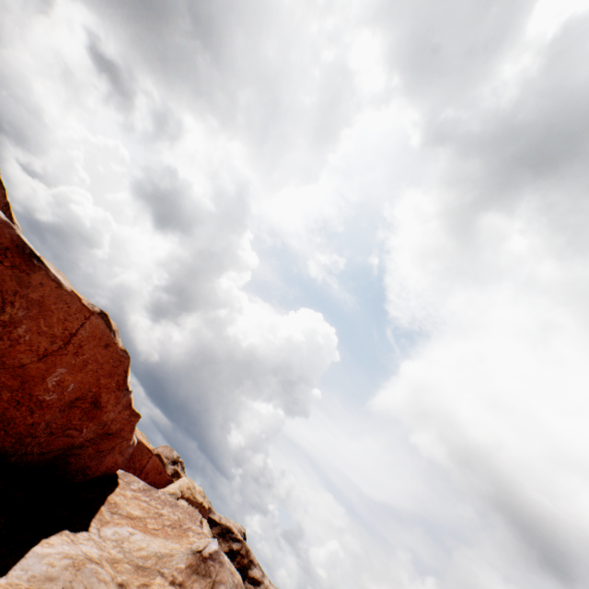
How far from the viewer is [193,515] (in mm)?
26188

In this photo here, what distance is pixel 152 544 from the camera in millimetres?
19609

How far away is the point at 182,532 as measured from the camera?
23.2 m

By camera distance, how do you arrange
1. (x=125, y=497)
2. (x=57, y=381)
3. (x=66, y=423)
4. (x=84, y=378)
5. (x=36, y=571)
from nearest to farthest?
(x=36, y=571) → (x=57, y=381) → (x=84, y=378) → (x=66, y=423) → (x=125, y=497)

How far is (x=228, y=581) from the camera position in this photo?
18.0 meters

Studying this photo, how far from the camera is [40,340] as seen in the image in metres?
13.6

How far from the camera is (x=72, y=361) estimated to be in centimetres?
1538

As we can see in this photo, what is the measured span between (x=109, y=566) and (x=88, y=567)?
11.5ft

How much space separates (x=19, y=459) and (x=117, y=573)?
9.07 m

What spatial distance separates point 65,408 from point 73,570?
8199mm

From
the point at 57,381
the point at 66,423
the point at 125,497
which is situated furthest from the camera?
the point at 125,497

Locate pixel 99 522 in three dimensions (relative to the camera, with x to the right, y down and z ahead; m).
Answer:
(-13.14, 15.37, 19.88)

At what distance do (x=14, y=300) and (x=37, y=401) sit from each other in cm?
657

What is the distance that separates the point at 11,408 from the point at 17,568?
22.8 ft

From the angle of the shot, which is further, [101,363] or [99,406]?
[99,406]

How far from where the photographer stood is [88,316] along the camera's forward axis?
588 inches

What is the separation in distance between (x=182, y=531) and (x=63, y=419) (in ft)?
44.1

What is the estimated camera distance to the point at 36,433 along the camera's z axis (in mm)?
16922

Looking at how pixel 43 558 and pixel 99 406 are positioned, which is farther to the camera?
pixel 99 406

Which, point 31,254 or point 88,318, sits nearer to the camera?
point 31,254

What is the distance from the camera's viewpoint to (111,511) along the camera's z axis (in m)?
22.1

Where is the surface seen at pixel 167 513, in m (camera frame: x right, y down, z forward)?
(-10.78, 18.49, 24.91)

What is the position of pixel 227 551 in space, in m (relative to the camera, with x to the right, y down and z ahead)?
(-10.07, 38.84, 44.47)
